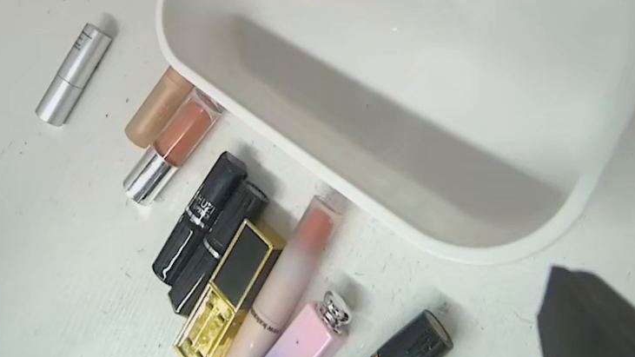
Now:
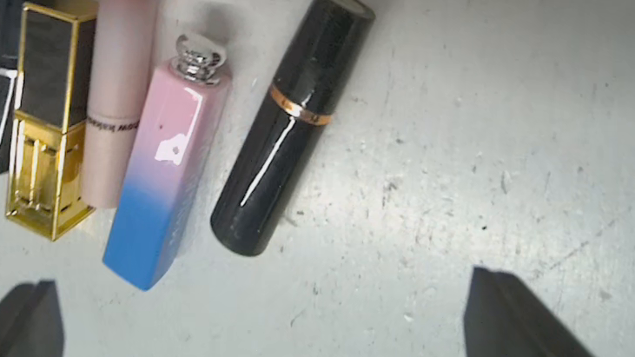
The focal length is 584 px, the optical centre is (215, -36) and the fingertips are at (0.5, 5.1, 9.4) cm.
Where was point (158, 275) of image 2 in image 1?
out of view
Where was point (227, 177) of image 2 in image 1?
out of view
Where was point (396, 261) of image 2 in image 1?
out of view
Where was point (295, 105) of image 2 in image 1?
out of view
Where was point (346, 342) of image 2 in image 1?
out of view
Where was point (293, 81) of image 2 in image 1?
out of view
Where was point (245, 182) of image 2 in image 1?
out of view
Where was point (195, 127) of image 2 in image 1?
[318, 355]
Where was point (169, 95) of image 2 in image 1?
[310, 324]
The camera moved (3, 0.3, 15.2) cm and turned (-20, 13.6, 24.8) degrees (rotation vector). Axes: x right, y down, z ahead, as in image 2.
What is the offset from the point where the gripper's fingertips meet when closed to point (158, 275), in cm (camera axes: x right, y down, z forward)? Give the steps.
Same point in image 1: out of view, so can't triangulate
Estimated depth ≈ 19.8 cm
Right of the camera ≈ -2.0 cm
Down from the camera ≈ 9.9 cm
Offset = (right, down, depth) − fingertips = (-2.0, 9.9, 19.8) − (0.5, 5.1, 9.4) = (-2.5, 4.8, 10.4) cm
Would closing now pinch that exact spot? no
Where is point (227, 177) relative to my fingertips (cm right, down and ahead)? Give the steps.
Same point in image 1: out of view, so can't triangulate
Estimated depth ≈ 17.9 cm
Right of the camera ≈ 0.3 cm
Down from the camera ≈ 6.1 cm
Offset = (right, down, depth) − fingertips = (0.3, 6.1, 17.9) − (0.5, 5.1, 9.4) = (-0.2, 1.0, 8.5) cm
Would closing now pinch that exact spot? no
